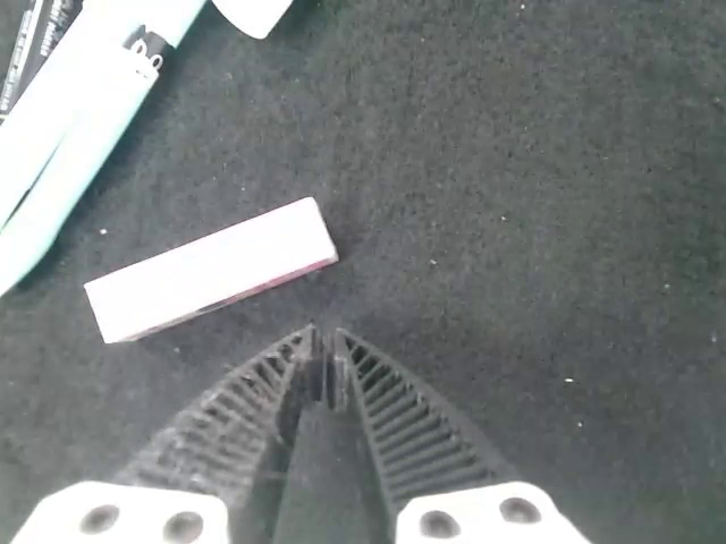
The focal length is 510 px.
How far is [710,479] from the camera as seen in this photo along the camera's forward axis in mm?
162

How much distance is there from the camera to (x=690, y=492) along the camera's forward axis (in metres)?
0.16

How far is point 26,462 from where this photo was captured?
0.17 metres

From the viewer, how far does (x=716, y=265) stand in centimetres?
16.6

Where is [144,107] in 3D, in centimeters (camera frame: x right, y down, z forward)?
(-7.3, -5.4, 17.7)

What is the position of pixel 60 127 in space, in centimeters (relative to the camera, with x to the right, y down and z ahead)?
(-9.4, -4.4, 16.4)

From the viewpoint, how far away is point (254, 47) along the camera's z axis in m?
0.18

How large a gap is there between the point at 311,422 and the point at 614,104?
0.472ft

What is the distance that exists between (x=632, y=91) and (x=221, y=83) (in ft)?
0.45

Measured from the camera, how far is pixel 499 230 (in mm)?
170

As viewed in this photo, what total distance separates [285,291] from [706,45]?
0.530ft

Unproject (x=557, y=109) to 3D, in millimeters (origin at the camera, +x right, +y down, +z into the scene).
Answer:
(66, -52, 171)

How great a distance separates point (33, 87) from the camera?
16.2cm

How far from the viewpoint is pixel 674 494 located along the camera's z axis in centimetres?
16.2

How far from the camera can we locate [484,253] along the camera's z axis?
16.9 centimetres

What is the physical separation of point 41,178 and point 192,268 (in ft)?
0.20

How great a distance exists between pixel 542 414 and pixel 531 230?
0.06m

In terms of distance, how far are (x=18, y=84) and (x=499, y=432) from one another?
190mm
